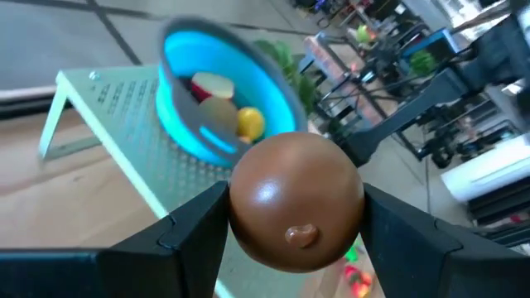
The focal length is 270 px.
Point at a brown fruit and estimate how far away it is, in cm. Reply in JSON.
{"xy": [296, 199], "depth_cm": 8.2}
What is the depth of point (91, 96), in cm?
25.7
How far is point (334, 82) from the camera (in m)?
1.71
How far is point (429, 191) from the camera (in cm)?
417.4
